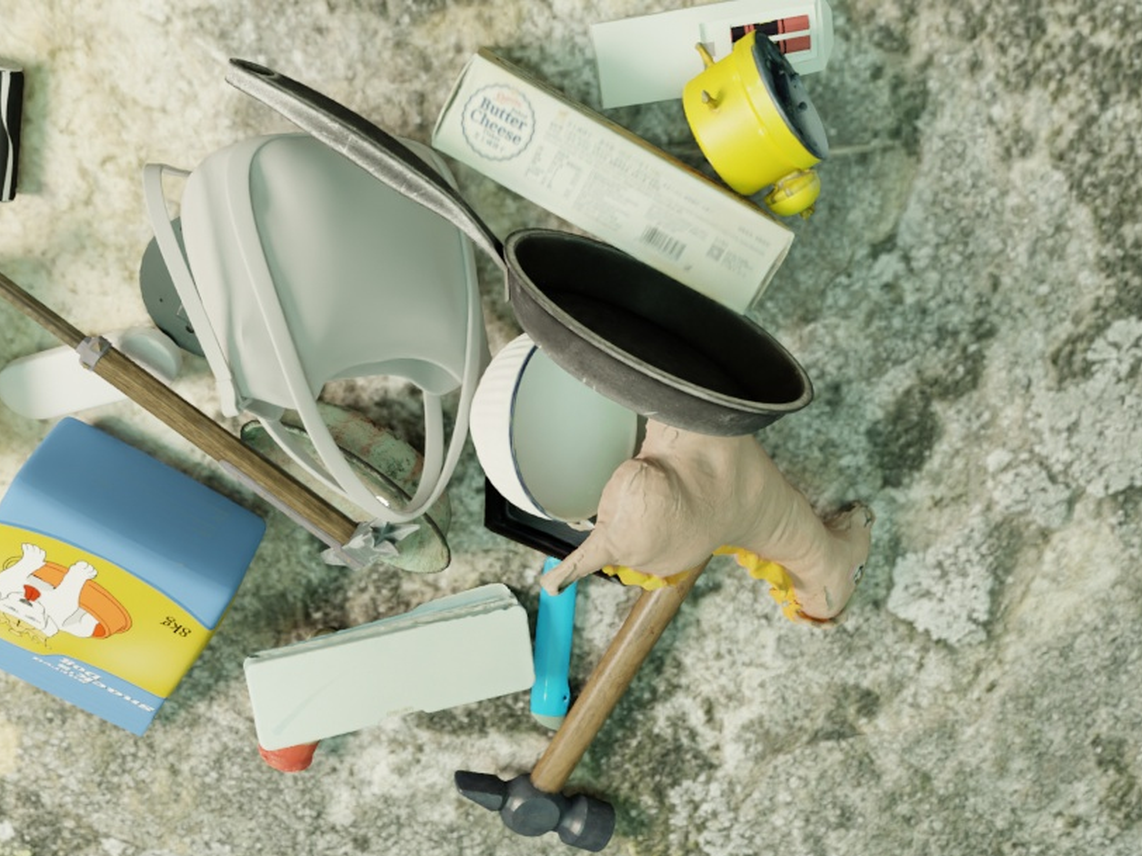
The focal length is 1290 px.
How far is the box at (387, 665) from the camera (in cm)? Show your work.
Edges: (250, 700), (530, 630)
Real span ≈ 20.1 cm
Apparent span = √((530 − 250)² + (700 − 630)²) = 289 px
Depth = focal length × real span ÷ apparent span = 1290 × 20.1 ÷ 289 = 89.7 cm
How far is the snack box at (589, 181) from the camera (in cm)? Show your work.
Edges: (450, 92), (772, 277)
Real span ≈ 21.9 cm
Apparent span = √((772 − 450)² + (277 − 92)²) = 371 px
Depth = focal length × real span ÷ apparent span = 1290 × 21.9 ÷ 371 = 76.1 cm
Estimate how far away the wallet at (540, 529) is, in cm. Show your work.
Edges: (484, 481), (588, 536)
Real span ≈ 7.8 cm
Apparent span = √((588 − 484)² + (536 − 481)²) = 118 px
Depth = focal length × real span ÷ apparent span = 1290 × 7.8 ÷ 118 = 85.3 cm
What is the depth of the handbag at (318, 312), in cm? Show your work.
Edges: (315, 138), (315, 474)
Real span ≈ 19.3 cm
Apparent span = 474 − 138 = 336 px
Depth = focal length × real span ÷ apparent span = 1290 × 19.3 ÷ 336 = 74.1 cm
